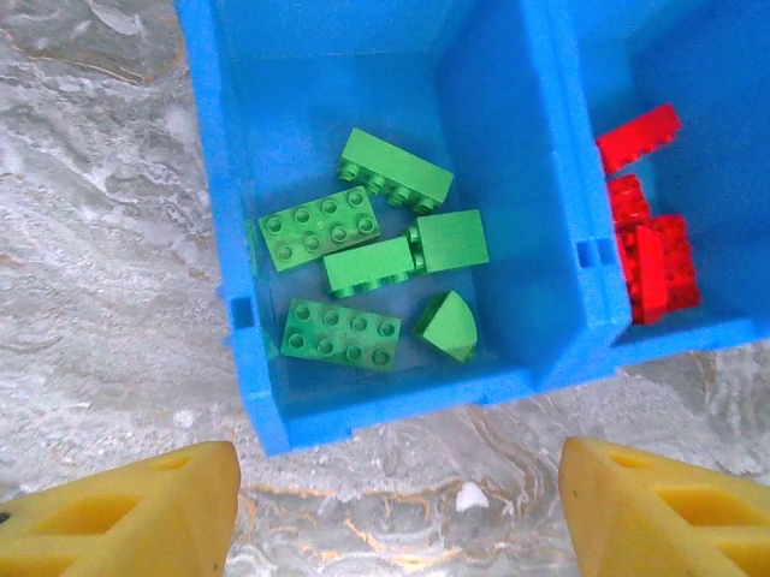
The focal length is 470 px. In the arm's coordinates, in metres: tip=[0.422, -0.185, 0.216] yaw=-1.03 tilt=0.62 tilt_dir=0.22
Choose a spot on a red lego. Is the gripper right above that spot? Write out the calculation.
Red lego: at (647, 132)
Spot straight below the gripper: (329, 395)
Offset right in the picture ≈ 0.202 m
Offset up in the picture ≈ 0.164 m
Picture right, in the arm's axes = (cos(yaw), sin(yaw)) = (cos(-1.03), sin(-1.03)) = (0.515, -0.857)
Picture up, in the arm's axes = (-sin(yaw), cos(yaw)) = (0.857, 0.515)
Move = offset right · picture right + offset up · picture up = 0.202 · (0.515, -0.857) + 0.164 · (0.857, 0.515) = (0.245, -0.089) m
Target = tip + move = (0.422, -0.185) + (0.245, -0.089) = (0.667, -0.274) m
Distance to move = √(0.245² + (-0.089)²) = 0.261 m
Lined up (within 0.02 m)? 0.261 ≥ 0.02, so no
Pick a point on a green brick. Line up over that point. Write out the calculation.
Green brick: at (308, 231)
Spot straight below the gripper: (329, 395)
Offset right in the picture ≈ -0.013 m
Offset up in the picture ≈ 0.089 m
Picture right, in the arm's axes = (cos(yaw), sin(yaw)) = (cos(-1.03), sin(-1.03)) = (0.515, -0.857)
Picture up, in the arm's axes = (-sin(yaw), cos(yaw)) = (0.857, 0.515)
Move = offset right · picture right + offset up · picture up = -0.013 · (0.515, -0.857) + 0.089 · (0.857, 0.515) = (0.070, 0.057) m
Target = tip + move = (0.422, -0.185) + (0.070, 0.057) = (0.492, -0.128) m
Distance to move = √(0.070² + 0.057²) = 0.090 m
Already lined up (within 0.02 m)? 0.090 ≥ 0.02, so no
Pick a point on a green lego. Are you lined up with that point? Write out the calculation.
Green lego: at (391, 171)
Spot straight below the gripper: (329, 395)
Offset right in the picture ≈ 0.032 m
Offset up in the picture ≈ 0.123 m
Picture right, in the arm's axes = (cos(yaw), sin(yaw)) = (cos(-1.03), sin(-1.03)) = (0.515, -0.857)
Picture up, in the arm's axes = (-sin(yaw), cos(yaw)) = (0.857, 0.515)
Move = offset right · picture right + offset up · picture up = 0.032 · (0.515, -0.857) + 0.123 · (0.857, 0.515) = (0.122, 0.036) m
Target = tip + move = (0.422, -0.185) + (0.122, 0.036) = (0.544, -0.149) m
Distance to move = √(0.122² + 0.036²) = 0.127 m
Lined up (within 0.02 m)? 0.127 ≥ 0.02, so no
